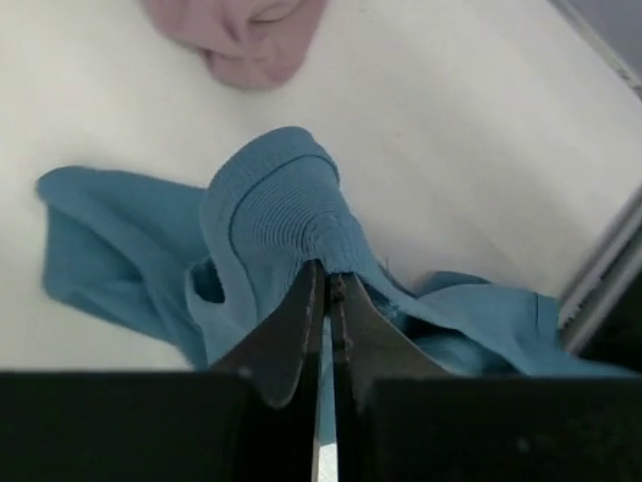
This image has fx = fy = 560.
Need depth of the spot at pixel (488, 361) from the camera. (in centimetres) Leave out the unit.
38.1
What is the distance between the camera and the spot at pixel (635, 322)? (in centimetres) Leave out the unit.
46.3
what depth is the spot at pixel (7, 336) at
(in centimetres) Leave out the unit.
36.6
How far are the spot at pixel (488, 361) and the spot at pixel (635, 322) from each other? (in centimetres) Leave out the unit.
17.1
